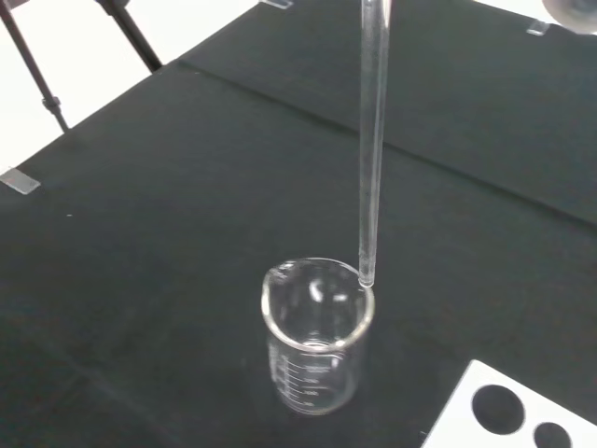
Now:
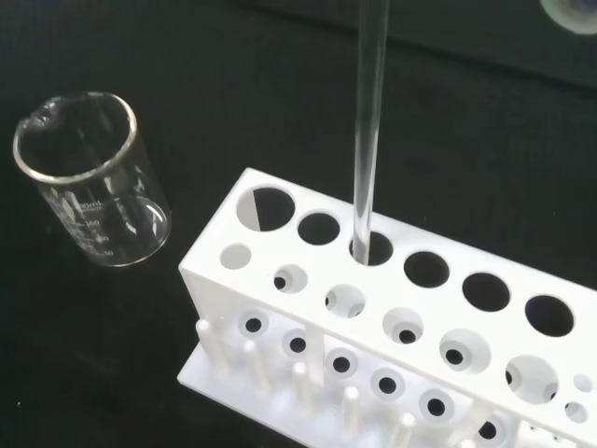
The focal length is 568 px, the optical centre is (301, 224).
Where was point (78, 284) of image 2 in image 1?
[273, 427]
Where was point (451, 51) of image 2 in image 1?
out of view
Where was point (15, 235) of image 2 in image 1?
[215, 365]
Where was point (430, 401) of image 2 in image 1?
out of view
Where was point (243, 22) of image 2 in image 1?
[421, 178]
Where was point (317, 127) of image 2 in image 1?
[497, 297]
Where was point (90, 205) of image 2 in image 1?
[320, 369]
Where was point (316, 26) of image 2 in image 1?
[491, 191]
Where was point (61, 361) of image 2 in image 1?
out of view
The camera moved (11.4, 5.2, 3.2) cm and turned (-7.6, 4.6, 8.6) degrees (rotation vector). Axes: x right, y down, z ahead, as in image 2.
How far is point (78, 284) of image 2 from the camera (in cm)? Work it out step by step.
Match in image 1: (273, 427)
Lens distortion: small
Without the rotation = (273, 427) rotated by (7.6, -4.6, -8.6) degrees = (253, 352)
Parallax in x = 253 - 78 = 175 px
Pixels from centre = 253 - 301 = -48 px
Depth = (focal length * move right - pixels from centre * move ahead) / parallax = (568 * 11.4 - (-48) * 3.2) / 175 = (6475.2 - (-153.6)) / 175 = 6628.8 / 175 = 37.9 cm
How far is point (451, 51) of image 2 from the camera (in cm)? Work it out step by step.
Match in image 1: out of view, so can't triangulate
Estimated depth ≈ 50.3 cm
